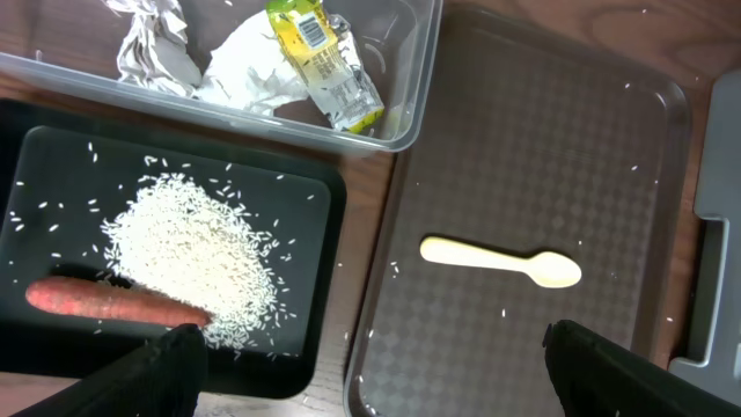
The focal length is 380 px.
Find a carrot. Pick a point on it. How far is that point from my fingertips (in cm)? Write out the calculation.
Where the fingertips would meet: pixel (369, 342), depth: about 9.5 cm
Carrot: pixel (60, 294), depth: about 28.0 cm
Forward = object depth - fingertip depth = 28.0 - 9.5 = 18.5 cm
Right of the fingertips: about -23.4 cm
Down from the fingertips: about 3.1 cm
Straight-line distance = sqrt(forward^2 + right^2 + down^2) = sqrt(18.5^2 + (-23.4)^2 + 3.1^2) = 30.0 cm
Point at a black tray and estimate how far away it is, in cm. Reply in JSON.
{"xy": [54, 348], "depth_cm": 29.6}
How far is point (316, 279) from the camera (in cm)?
33.3
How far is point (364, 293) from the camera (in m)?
0.34
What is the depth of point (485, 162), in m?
0.36
